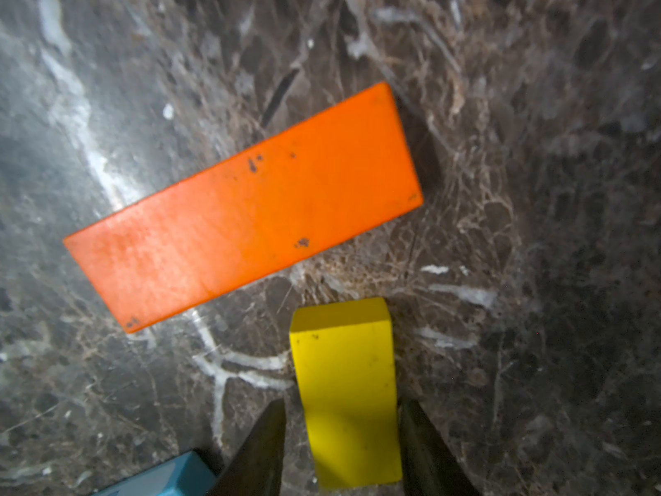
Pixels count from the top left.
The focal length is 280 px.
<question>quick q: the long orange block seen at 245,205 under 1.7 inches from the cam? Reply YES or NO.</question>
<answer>NO</answer>
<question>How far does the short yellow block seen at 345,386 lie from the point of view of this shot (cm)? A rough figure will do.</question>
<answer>8 centimeters</answer>
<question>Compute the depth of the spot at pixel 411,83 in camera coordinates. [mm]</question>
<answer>76 millimeters</answer>
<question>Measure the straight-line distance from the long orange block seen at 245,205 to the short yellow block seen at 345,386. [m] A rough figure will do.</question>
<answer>0.06 meters</answer>
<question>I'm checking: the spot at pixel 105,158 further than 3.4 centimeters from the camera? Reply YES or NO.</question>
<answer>YES</answer>
